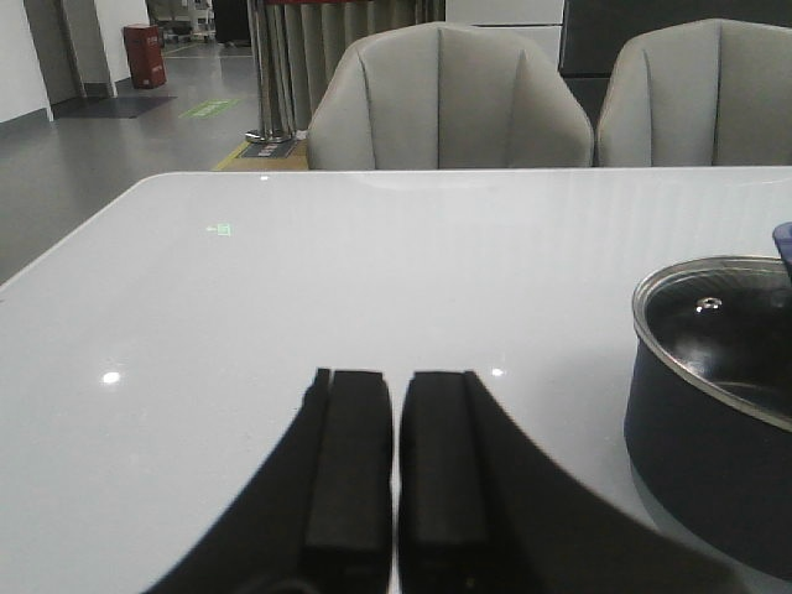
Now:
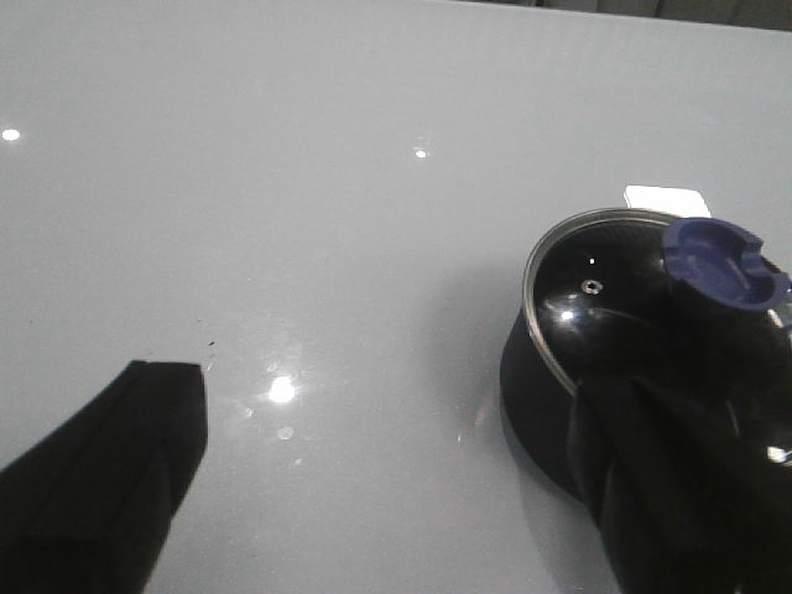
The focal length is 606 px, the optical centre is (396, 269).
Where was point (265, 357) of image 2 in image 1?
hidden
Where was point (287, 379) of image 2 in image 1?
hidden
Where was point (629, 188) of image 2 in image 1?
hidden
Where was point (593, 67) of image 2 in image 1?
[661, 201]
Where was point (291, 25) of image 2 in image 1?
[373, 195]
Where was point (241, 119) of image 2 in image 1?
[332, 257]
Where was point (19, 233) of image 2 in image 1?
[129, 347]
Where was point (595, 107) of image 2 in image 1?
[672, 227]
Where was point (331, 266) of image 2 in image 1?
[424, 359]
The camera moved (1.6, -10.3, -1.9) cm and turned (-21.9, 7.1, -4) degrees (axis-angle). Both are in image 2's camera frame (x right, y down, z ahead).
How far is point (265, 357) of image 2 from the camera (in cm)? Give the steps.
Same point in image 1: hidden, so can't triangulate
Depth ≈ 39.4 cm
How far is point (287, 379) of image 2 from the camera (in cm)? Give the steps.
Same point in image 1: hidden, so can't triangulate
Depth ≈ 38.5 cm
